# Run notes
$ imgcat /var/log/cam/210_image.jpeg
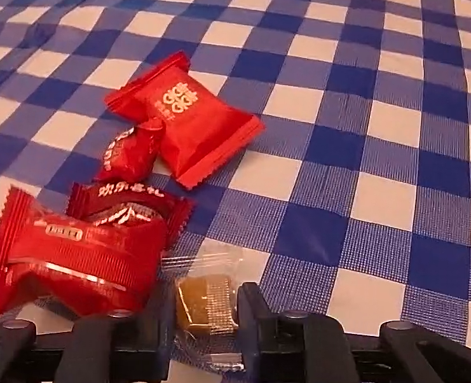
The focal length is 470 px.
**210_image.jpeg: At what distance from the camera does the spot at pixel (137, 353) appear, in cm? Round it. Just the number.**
9

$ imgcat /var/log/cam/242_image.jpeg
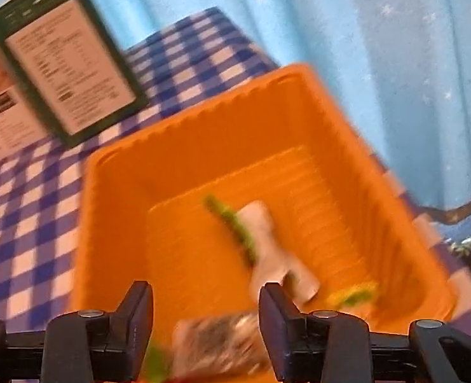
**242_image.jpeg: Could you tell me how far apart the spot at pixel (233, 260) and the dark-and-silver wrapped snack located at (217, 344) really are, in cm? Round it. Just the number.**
9

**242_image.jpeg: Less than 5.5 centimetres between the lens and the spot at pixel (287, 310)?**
No

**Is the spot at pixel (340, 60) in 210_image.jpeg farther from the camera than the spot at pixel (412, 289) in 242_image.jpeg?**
Yes

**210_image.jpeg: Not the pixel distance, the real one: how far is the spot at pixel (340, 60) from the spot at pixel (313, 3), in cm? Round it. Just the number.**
8

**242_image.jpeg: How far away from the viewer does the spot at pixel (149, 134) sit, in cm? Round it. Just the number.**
41

